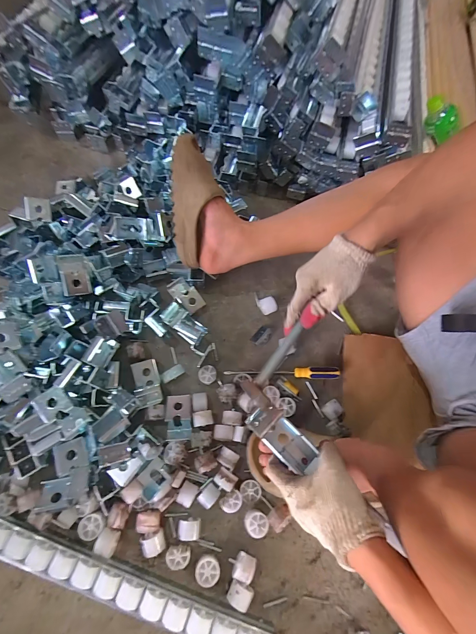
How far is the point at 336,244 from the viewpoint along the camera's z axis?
390 mm

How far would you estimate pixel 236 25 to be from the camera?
1.994ft

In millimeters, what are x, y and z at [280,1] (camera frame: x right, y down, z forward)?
(83, -614, 561)

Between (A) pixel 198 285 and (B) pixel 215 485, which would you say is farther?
(A) pixel 198 285

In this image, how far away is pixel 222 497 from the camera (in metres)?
0.489

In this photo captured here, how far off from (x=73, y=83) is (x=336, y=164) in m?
0.643

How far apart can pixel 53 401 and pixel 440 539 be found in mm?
512

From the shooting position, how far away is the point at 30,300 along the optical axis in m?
0.560

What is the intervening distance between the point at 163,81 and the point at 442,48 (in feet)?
3.374

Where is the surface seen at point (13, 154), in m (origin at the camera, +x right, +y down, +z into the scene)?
(-0.605, -0.437, 0.776)

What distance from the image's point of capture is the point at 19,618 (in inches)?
16.80

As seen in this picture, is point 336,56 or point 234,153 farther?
point 234,153

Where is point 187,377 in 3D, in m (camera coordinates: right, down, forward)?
(-0.101, 0.120, 0.569)

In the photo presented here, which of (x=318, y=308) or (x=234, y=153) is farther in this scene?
(x=234, y=153)

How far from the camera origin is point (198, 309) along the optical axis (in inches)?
24.47

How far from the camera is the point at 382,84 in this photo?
0.643m

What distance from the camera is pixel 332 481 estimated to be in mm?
323

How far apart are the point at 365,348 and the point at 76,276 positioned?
60.0 cm

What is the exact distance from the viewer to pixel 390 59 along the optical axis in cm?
65.6

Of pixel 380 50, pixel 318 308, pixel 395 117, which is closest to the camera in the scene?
pixel 318 308

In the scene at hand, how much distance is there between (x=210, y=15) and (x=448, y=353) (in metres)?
0.777

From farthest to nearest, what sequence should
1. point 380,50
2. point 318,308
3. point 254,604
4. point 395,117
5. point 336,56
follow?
point 380,50 > point 395,117 > point 336,56 > point 254,604 > point 318,308

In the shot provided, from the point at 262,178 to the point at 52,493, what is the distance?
0.776 metres
